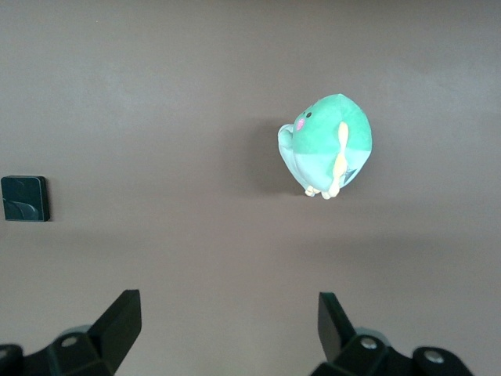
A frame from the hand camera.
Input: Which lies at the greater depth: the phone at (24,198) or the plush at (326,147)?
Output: The farther one is the phone.
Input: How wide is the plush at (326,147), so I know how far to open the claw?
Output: Maybe 10.9 cm.
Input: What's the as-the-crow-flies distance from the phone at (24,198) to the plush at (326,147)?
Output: It's about 54.1 cm.
